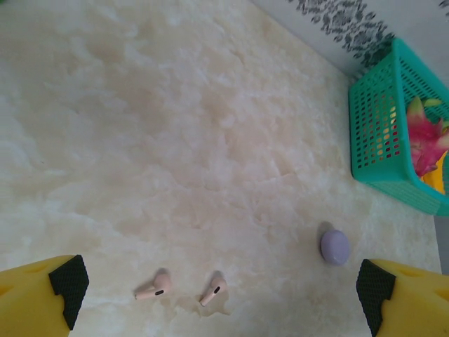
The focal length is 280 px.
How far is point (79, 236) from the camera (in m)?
0.23
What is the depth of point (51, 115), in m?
0.23
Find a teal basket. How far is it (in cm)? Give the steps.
Position in the image: (381, 96)
Edge pixels: (398, 39), (398, 199)
Size in the image = 199 - 39 = 160 px
Real size ≈ 27.4 cm
Depth = focal length · real size / size in the image = 280 · 27.4 / 160 = 48.0 cm
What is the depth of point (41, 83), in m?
0.23
